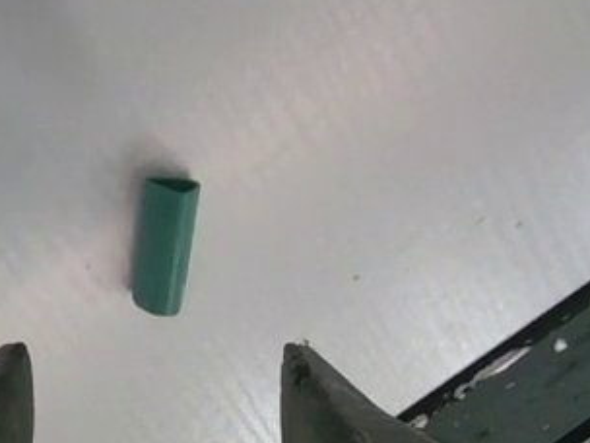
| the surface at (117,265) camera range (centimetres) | 19.1 |
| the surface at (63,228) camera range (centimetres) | 18.3 |
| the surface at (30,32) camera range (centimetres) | 16.7 |
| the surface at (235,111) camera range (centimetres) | 19.1 |
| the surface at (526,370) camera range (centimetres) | 25.1 |
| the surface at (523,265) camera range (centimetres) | 23.9 |
